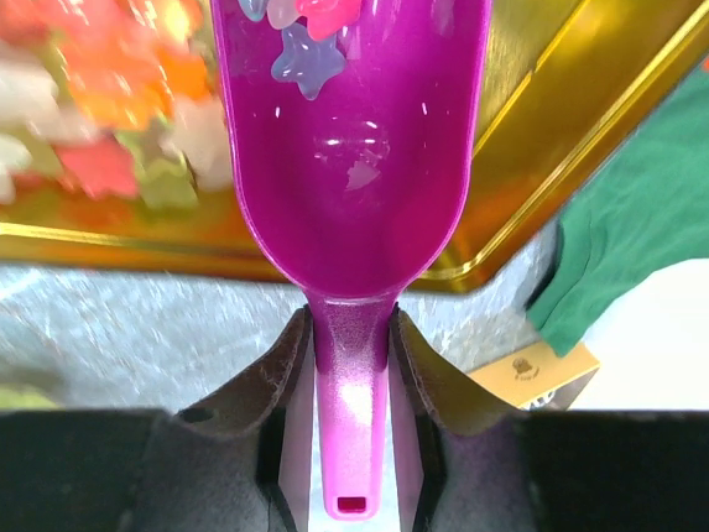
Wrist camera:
> What is the distance between the camera and the surface at 670,243? [centimetres] Digits only.
43.3
> Say the depth of the surface at 260,32. [centimetres] Digits only.
9.9
> what depth is the surface at 531,301 at
[centimetres] Digits only.
42.6
